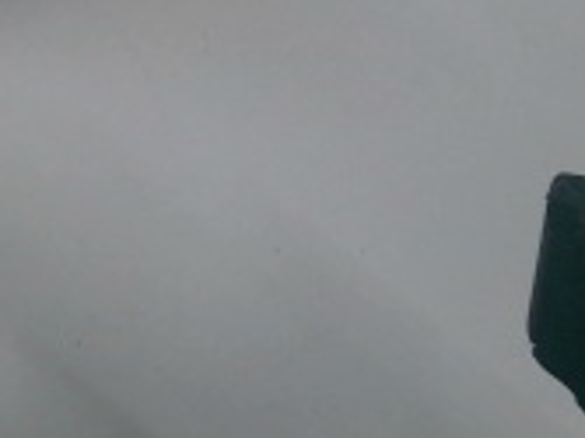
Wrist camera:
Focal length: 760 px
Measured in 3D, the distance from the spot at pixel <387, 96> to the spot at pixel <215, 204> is 6 centimetres.
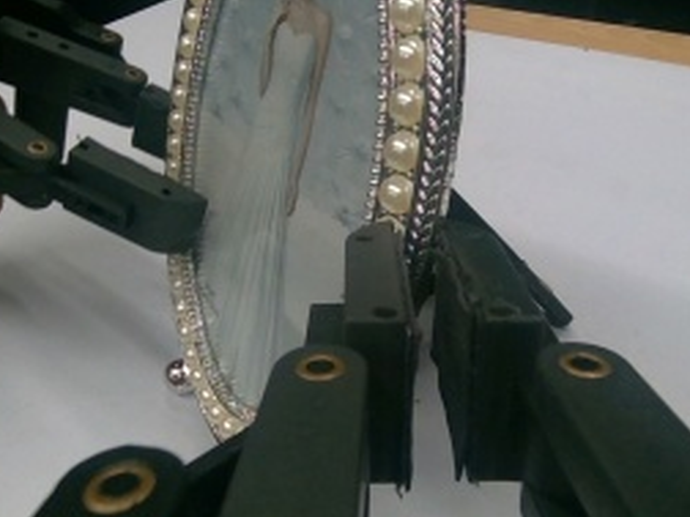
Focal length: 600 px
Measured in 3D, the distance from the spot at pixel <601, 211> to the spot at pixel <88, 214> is 21 centimetres.
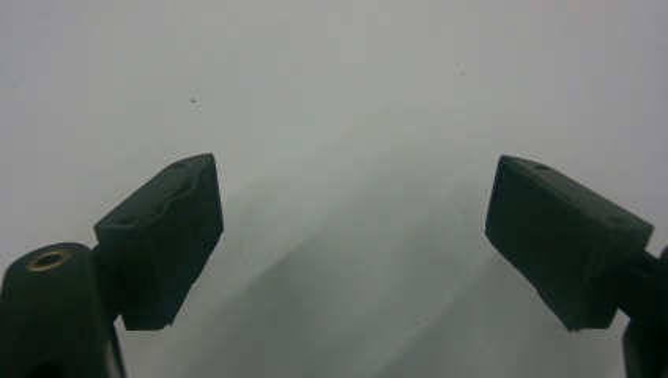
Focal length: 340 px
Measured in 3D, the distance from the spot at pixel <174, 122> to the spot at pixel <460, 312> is 14 centimetres.
